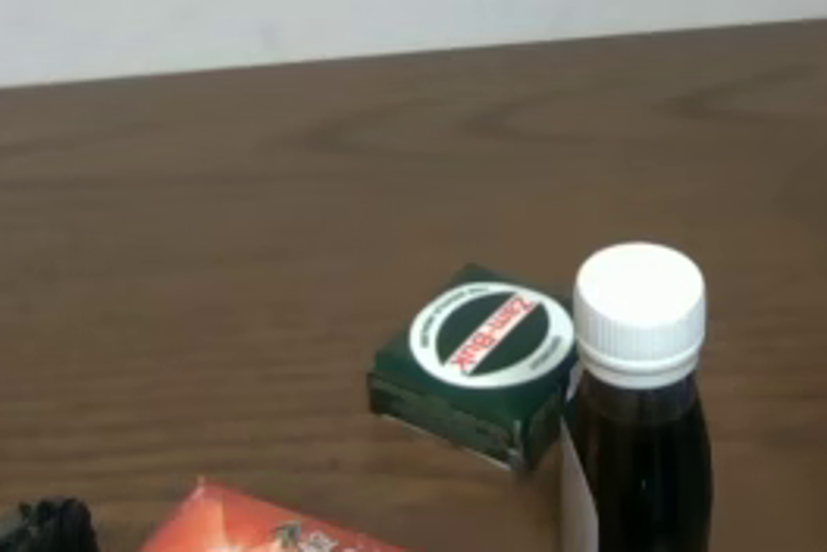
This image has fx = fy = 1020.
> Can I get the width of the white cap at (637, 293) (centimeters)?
It measures about 2.8 cm.
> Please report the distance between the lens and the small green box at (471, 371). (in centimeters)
It's 33.5 cm away.
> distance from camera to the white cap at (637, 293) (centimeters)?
Roughly 22.7 cm from the viewpoint.
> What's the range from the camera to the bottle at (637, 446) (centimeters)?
23.5 cm or so.
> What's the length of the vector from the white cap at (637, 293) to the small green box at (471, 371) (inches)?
~4.8 in
